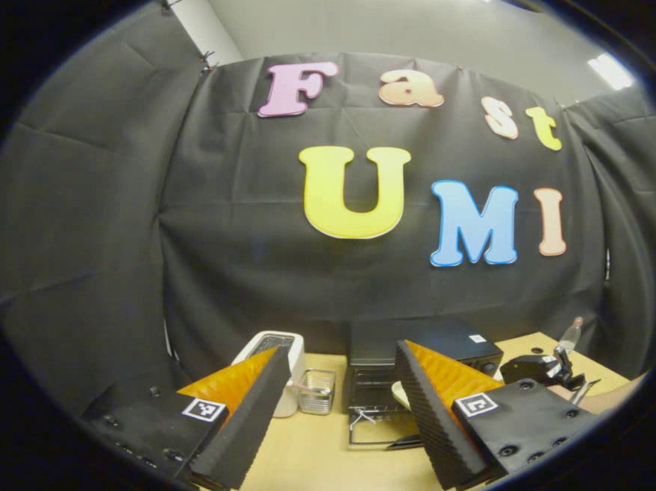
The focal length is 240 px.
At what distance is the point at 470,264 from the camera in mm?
697

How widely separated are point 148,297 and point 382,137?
94.9 cm

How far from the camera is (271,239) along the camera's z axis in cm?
72.0

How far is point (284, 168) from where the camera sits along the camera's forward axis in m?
0.72

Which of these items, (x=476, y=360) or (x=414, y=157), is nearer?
(x=476, y=360)

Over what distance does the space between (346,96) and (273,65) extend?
0.39m

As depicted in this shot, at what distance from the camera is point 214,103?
0.70 meters

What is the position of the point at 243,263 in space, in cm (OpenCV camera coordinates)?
(-27.0, 6.6, 72.7)

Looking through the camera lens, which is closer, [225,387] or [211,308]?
[225,387]

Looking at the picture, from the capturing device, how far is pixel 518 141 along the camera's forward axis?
25.87 inches

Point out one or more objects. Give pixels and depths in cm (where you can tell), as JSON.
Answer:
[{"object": "small wire basket", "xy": [318, 390]}, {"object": "white toaster", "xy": [295, 355], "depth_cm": 49.0}, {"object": "oven", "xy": [419, 336], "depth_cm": 51.2}]

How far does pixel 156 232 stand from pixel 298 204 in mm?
482

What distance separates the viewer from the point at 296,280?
0.73m

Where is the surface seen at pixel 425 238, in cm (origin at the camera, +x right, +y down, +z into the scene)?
(30.9, -2.6, 71.0)

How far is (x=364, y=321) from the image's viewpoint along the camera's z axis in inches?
24.72

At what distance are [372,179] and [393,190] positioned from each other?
0.255 ft

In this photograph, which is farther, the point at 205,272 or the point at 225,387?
the point at 205,272

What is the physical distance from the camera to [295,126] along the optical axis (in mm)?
724
